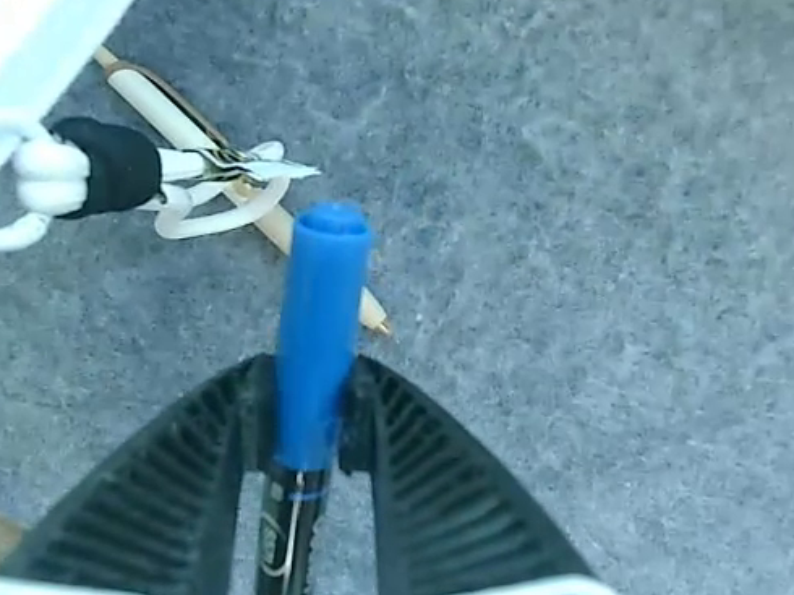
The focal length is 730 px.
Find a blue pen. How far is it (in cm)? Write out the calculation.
Location: (329, 234)
Edge pixels: (277, 411), (340, 420)
Apparent size = √((340 - 277)² + (420 - 411)²) = 64 px
Actual size ≈ 1.1 cm
Depth = focal length × actual size / apparent size = 730 × 1.1 / 64 = 12.5 cm
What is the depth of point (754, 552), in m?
0.256
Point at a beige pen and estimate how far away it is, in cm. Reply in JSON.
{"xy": [140, 88], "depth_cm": 25.9}
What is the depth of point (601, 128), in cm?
25.2
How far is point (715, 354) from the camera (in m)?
0.253
